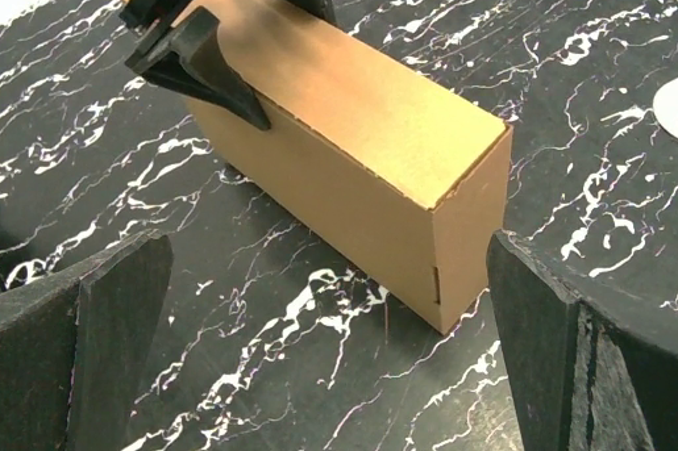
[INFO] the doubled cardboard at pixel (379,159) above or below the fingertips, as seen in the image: above
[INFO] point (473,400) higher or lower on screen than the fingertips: lower
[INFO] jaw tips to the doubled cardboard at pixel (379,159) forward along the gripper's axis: 9.8 centimetres
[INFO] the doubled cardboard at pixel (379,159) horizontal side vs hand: right
